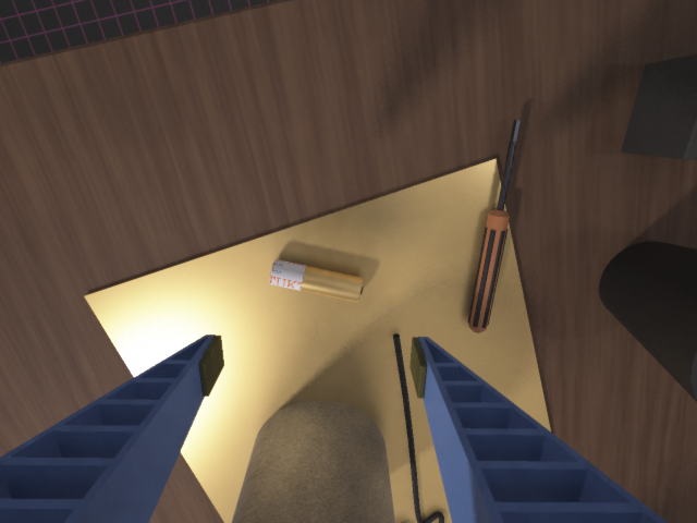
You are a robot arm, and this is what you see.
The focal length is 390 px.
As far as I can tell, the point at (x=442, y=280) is 8.9 inches from the camera.
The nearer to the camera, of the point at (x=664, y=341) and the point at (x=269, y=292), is the point at (x=664, y=341).
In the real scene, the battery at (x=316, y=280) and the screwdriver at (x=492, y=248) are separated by 3.8 inches, point to point.
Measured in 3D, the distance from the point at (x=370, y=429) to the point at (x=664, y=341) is 6.5 inches.
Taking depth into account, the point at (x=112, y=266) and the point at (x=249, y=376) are 4.1 inches apart.
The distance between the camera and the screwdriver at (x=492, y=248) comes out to 8.2 inches.
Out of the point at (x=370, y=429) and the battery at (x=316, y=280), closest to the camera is the battery at (x=316, y=280).
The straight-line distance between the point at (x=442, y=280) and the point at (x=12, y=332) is 10.4 inches.
